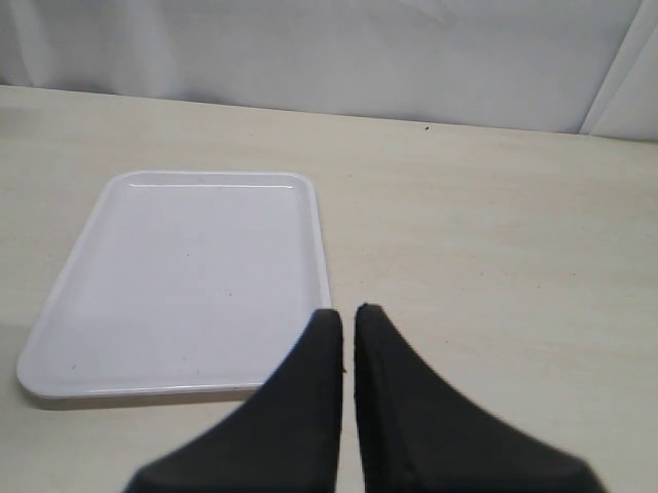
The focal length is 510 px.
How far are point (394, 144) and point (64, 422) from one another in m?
0.46

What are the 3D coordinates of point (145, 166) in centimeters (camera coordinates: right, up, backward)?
(-19.5, 6.3, -54.4)

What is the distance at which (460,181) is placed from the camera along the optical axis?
56.9cm

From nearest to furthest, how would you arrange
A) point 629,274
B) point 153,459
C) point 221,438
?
point 221,438
point 153,459
point 629,274

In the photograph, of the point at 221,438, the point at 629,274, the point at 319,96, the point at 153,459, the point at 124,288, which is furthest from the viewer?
the point at 319,96

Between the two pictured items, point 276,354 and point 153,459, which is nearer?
point 153,459

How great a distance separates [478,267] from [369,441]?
377 millimetres

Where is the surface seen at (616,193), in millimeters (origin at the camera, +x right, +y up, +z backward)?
(322, 35, -571)

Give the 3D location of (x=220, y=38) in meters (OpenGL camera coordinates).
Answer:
(-0.134, 0.233, -0.635)

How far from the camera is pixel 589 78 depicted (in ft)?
2.03

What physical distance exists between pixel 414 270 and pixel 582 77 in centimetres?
36.8

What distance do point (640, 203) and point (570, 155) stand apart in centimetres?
11.2

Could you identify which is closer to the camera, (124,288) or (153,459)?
(153,459)

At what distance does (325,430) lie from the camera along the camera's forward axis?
6.5cm

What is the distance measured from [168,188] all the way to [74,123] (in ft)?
0.65

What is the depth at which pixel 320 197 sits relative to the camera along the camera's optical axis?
51.9cm

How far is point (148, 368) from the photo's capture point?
0.33 meters

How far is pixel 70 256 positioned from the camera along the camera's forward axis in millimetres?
398

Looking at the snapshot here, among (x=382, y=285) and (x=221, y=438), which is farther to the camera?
(x=382, y=285)

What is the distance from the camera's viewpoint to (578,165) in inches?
24.45

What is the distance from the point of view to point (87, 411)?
0.31m

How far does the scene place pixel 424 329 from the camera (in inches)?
14.97

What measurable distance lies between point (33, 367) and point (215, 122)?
39.6 centimetres
